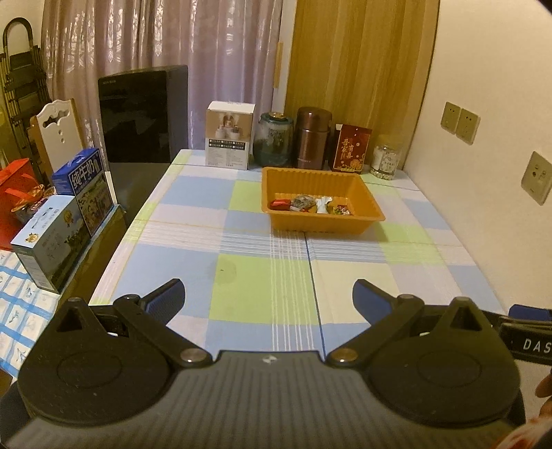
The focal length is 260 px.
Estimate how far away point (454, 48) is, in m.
0.528
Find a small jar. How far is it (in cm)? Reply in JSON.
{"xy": [386, 158], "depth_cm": 80.1}
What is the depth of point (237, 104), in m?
0.722
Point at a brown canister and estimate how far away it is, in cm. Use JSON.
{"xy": [313, 120], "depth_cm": 73.4}
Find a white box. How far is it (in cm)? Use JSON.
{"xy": [228, 122], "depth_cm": 69.5}
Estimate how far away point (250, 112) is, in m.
0.683
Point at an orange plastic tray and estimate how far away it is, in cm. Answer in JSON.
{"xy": [347, 189], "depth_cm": 69.9}
